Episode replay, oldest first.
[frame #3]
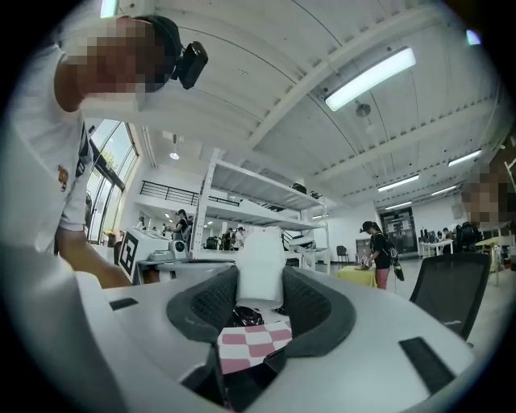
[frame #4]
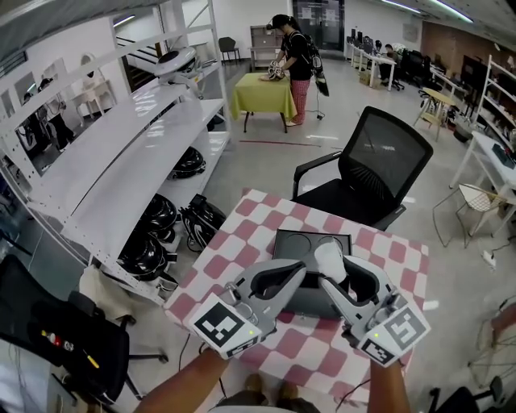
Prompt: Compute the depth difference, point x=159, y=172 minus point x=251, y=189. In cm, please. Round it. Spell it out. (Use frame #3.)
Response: four hundred three centimetres

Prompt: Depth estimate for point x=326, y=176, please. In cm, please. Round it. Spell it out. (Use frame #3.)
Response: two hundred eighty-one centimetres

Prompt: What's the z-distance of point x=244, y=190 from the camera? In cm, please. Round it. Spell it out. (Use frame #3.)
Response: one hundred seventy-seven centimetres

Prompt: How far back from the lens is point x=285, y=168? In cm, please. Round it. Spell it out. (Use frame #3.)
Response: two hundred fifty-four centimetres

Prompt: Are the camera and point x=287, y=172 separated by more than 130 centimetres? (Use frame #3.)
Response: yes

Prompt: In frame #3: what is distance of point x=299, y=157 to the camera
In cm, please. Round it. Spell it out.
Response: two hundred fifty centimetres

